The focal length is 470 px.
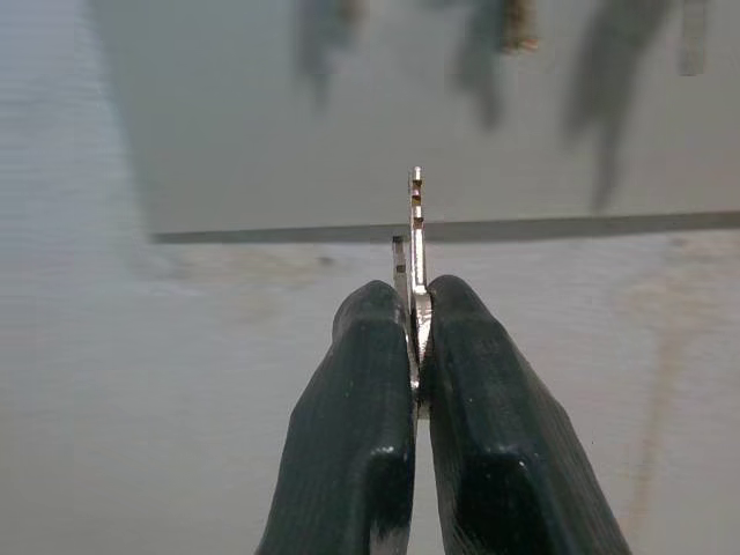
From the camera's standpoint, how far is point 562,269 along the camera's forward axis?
0.20m

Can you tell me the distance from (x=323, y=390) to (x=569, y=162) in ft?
0.49

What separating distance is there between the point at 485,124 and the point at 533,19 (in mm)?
36

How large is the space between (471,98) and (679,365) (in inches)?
6.20

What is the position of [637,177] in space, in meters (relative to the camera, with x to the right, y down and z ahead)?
(0.101, -0.036, 0.177)

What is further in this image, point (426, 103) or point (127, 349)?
point (127, 349)

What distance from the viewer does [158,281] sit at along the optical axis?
21.4 cm

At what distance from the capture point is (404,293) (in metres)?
0.11

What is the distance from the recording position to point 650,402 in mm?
225

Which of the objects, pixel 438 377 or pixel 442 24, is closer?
pixel 438 377

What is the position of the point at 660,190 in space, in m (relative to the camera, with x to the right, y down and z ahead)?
(0.111, -0.031, 0.179)

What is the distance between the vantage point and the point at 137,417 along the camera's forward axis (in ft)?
0.82

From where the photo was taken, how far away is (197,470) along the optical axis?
264mm

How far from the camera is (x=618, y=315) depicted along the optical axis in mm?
206

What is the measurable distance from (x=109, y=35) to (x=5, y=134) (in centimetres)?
6.5

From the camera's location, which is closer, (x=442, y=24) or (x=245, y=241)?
(x=442, y=24)

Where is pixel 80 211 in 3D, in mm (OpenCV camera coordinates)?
(-126, -26, 201)

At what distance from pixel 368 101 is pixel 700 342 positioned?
0.593ft

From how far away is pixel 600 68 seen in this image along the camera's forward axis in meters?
0.16

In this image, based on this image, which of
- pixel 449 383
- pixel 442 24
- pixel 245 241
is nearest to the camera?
pixel 449 383

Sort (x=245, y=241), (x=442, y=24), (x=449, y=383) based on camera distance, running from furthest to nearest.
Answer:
(x=245, y=241) → (x=442, y=24) → (x=449, y=383)

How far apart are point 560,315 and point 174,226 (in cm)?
17.4

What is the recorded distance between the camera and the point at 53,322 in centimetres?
22.8
